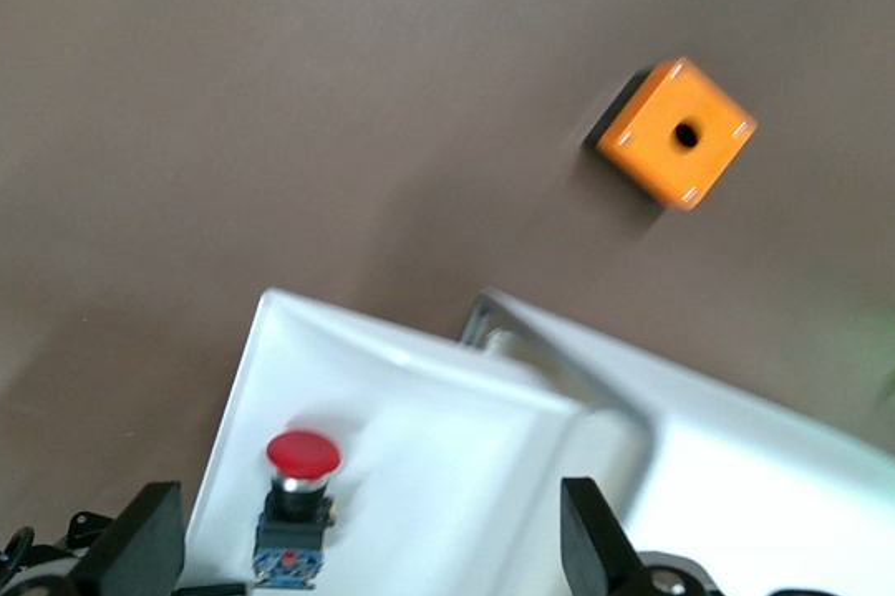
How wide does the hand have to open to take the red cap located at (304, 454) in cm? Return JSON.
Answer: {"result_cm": 4.0}
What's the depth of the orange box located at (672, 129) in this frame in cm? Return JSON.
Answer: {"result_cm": 44.5}
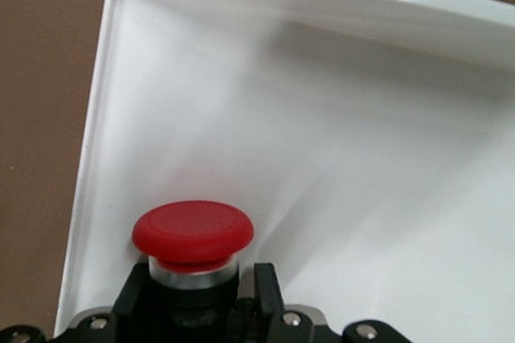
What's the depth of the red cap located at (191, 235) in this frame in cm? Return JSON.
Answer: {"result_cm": 12.6}
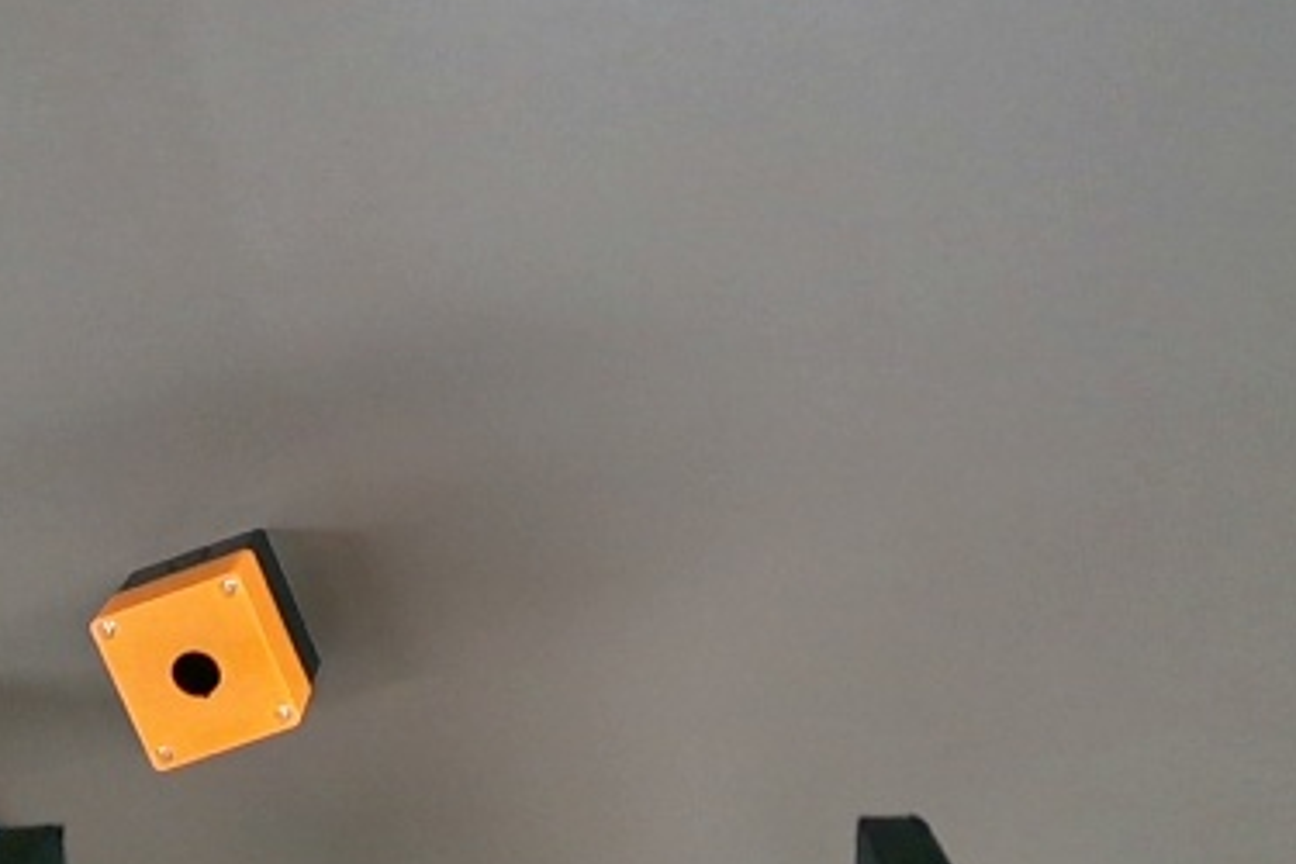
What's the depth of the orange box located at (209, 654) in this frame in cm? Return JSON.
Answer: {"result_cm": 60.3}
